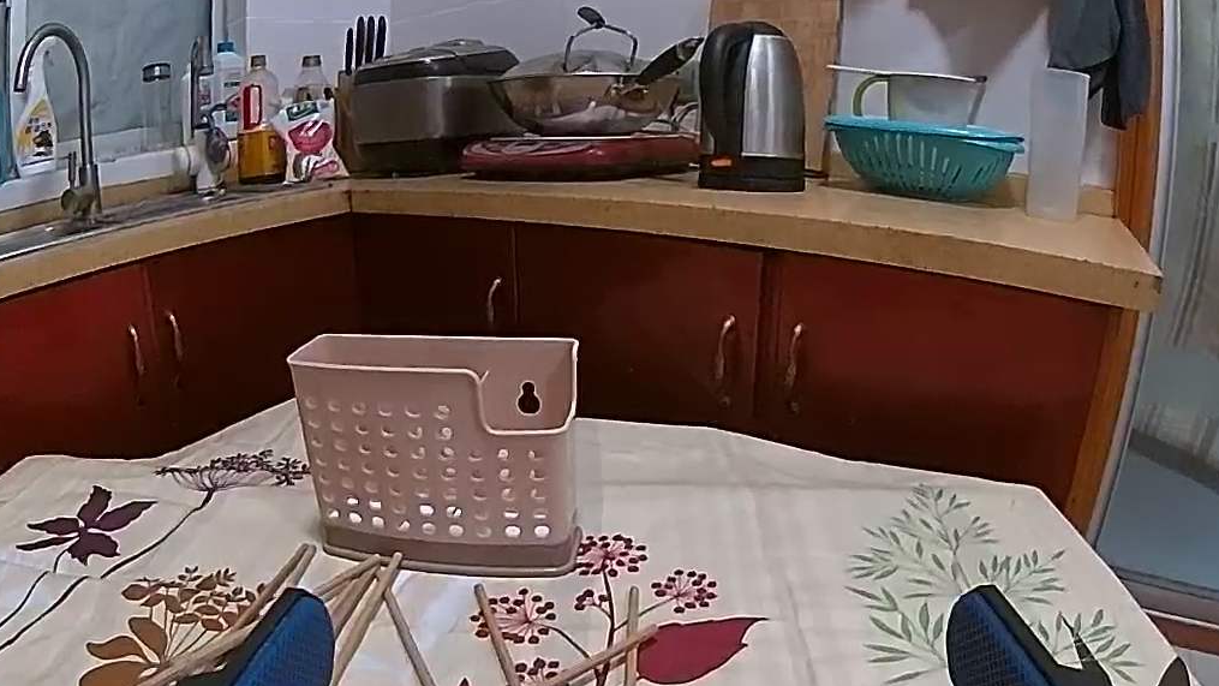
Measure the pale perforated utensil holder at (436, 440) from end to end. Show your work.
True size ≈ 15.8 cm
Opposite edges: (430, 570), (436, 337)
Apparent size = sqrt((436 - 430)^2 + (570 - 337)^2) = 233 px
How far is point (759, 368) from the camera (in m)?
0.828
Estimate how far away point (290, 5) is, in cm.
144.2
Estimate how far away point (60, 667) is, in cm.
33.6
